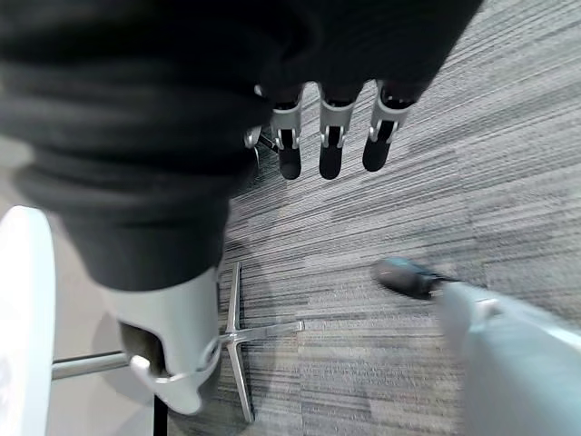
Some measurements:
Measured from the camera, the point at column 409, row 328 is 59 centimetres away.
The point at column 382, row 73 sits 7 centimetres from the camera.
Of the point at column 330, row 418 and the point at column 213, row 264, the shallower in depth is the point at column 213, row 264.
